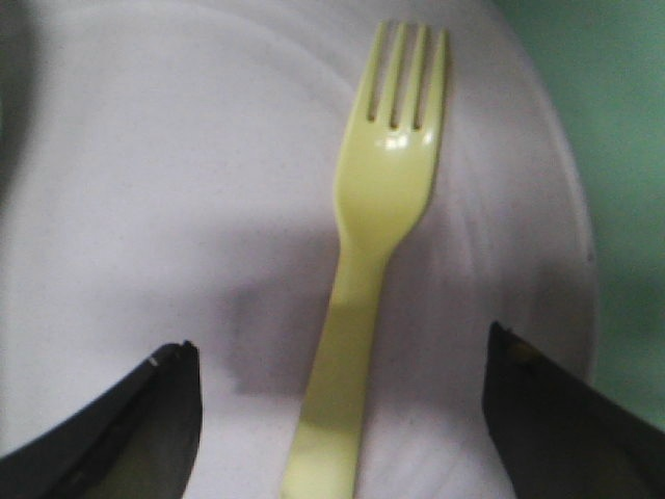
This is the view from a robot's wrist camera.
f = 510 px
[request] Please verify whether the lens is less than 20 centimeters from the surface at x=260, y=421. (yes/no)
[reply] Yes.
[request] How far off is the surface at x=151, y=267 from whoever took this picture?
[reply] 14.5 centimeters.
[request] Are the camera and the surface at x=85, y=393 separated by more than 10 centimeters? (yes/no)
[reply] Yes.
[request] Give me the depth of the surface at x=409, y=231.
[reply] 13.5 centimeters.
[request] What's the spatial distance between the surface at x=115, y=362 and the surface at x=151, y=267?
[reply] 3.0 centimeters.
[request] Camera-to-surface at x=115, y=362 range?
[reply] 14.8 centimeters.
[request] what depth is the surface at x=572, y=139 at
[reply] 13.9 centimeters.
